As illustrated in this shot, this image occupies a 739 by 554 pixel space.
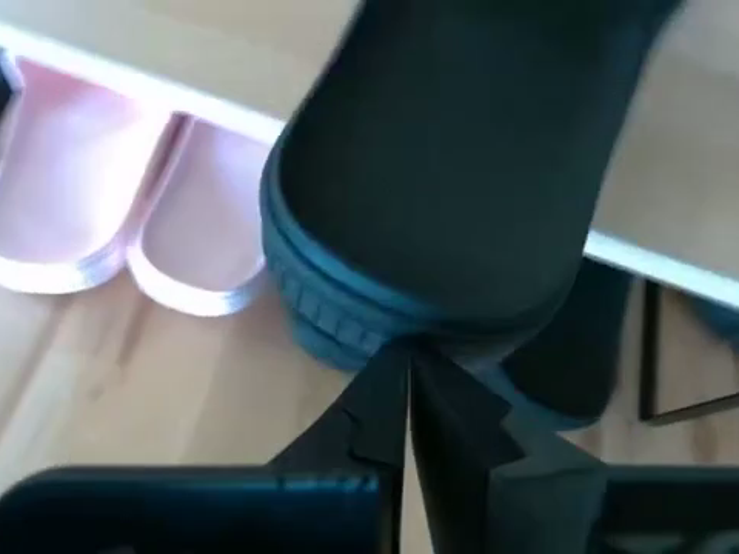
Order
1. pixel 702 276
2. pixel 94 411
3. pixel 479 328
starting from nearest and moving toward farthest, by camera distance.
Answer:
1. pixel 479 328
2. pixel 702 276
3. pixel 94 411

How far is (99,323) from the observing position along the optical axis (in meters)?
0.272

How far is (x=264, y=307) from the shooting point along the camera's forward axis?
28.9 cm

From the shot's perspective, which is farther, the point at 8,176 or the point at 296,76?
the point at 8,176

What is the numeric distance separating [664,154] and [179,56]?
0.181m

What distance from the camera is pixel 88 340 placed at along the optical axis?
0.876ft

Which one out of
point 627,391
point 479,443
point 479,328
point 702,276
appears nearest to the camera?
point 479,443

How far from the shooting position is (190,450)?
0.823ft

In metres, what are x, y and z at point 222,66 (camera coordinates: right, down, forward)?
(-0.052, -0.074, 0.176)

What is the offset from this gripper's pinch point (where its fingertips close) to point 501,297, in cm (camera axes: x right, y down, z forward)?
(1.9, -1.5, 0.1)

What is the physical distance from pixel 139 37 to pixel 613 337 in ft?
0.901

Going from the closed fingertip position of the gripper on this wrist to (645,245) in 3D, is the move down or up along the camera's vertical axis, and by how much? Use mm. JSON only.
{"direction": "up", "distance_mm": 31}

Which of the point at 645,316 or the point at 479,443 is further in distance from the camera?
the point at 645,316

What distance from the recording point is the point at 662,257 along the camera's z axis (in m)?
0.166

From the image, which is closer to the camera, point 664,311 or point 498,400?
point 498,400

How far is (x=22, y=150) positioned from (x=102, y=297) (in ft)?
0.318

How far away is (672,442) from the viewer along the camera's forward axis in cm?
28.9

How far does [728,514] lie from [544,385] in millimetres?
239

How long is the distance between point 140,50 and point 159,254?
11.5 centimetres

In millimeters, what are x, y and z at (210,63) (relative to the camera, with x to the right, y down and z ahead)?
(-56, -75, 176)

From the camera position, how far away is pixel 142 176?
0.929 ft

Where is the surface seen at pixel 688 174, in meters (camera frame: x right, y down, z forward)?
(0.118, -0.038, 0.183)

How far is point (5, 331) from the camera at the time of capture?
263 mm

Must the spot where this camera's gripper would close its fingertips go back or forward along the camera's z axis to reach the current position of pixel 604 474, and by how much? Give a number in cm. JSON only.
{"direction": "back", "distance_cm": 7.4}

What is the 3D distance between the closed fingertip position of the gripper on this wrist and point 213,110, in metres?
0.118

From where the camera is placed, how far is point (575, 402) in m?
0.261

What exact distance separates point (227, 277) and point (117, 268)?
0.059 meters
